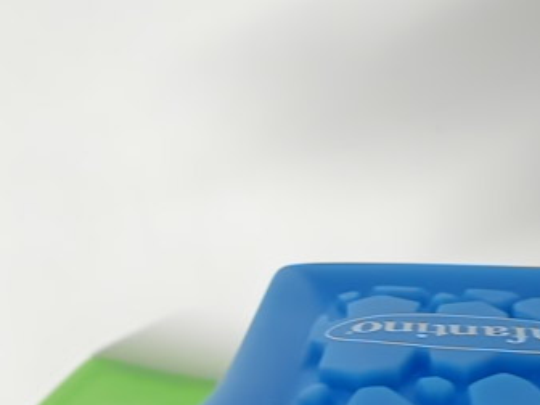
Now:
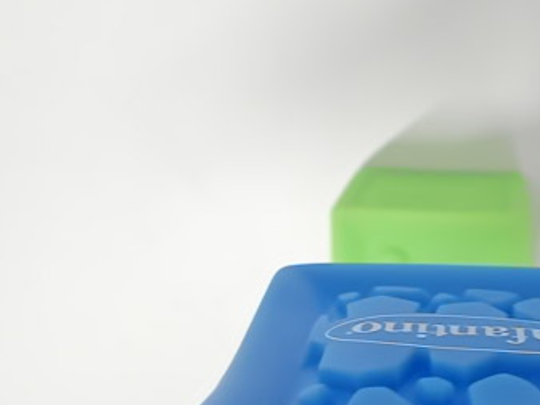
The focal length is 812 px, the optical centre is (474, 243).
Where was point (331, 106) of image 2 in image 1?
[70, 296]
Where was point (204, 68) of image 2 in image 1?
out of view
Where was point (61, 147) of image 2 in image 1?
out of view
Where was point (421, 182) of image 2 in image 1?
[139, 396]
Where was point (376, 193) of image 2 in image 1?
out of view
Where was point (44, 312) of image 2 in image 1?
out of view
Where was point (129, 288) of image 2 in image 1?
out of view
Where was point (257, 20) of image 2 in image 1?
[3, 201]
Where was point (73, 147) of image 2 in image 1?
out of view
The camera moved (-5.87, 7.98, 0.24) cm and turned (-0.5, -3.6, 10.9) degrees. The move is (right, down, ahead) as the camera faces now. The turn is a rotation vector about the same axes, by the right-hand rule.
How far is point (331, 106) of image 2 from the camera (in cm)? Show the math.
In image 1: (70, 296)
Lens distortion: small
With the camera's turn undone = (70, 296) rotated by (0.5, 3.6, -10.9) degrees = (148, 356)
Shift in y = 356 − 106 = 250 px
Pixels from centre = 356 − 243 = 113 px
Depth = (focal length × move down − pixels from centre × move ahead) / shift = (812 × 7.98 − 113 × 0.24) / 250 = (6479.76 − 27.12) / 250 = 6452.64 / 250 = 25.8 cm
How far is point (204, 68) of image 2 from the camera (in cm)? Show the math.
In image 1: out of view, so can't triangulate
Depth ≈ 25.6 cm
